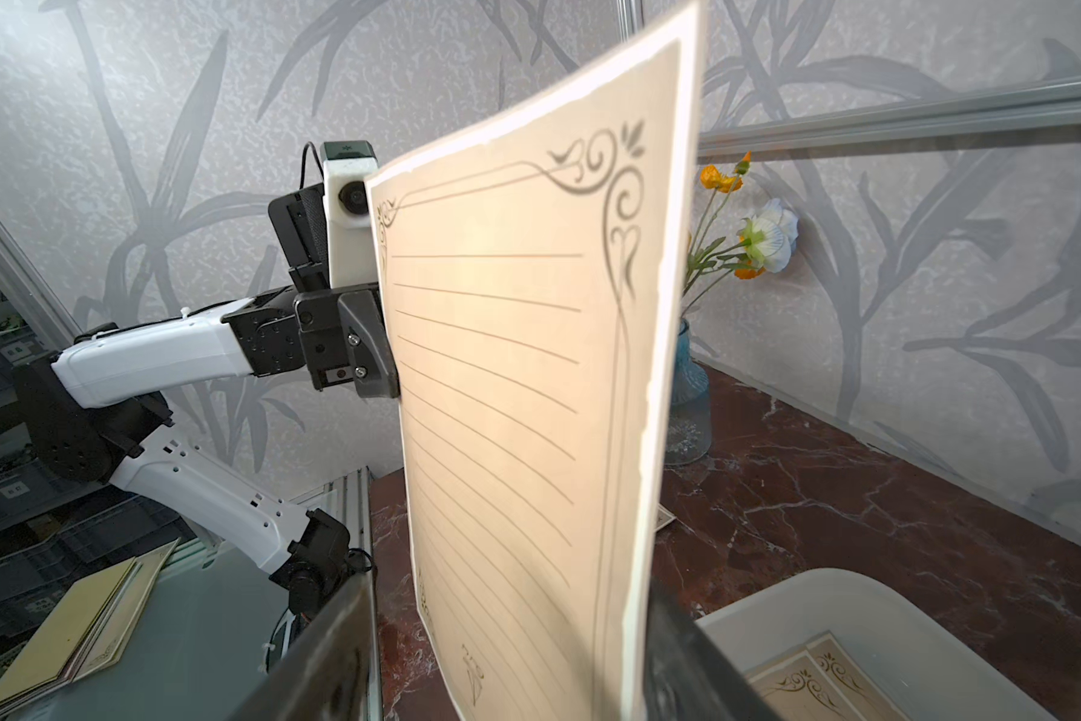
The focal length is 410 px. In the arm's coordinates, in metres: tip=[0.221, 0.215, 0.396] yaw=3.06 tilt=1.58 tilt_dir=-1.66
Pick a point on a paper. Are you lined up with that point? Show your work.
Paper: at (531, 217)
Going straight down, the gripper lands: below the image
Error right in the image ≈ 0.026 m
Error up in the image ≈ 0.031 m
Image right, in the arm's axes = (cos(yaw), sin(yaw)) = (cos(3.06), sin(3.06)) = (-0.997, 0.082)
Image up, in the arm's axes = (-sin(yaw), cos(yaw)) = (-0.082, -0.997)
Move = error right × image right + error up × image up = 0.026 × (-0.997, 0.082) + 0.031 × (-0.082, -0.997) = (-0.028, -0.029) m
Target = tip + move = (0.221, 0.215) + (-0.028, -0.029) = (0.193, 0.186) m
Distance to move = √((-0.028)² + (-0.029)²) = 0.040 m
Lined up (within 0.02 m)? 0.040 ≥ 0.02, so no
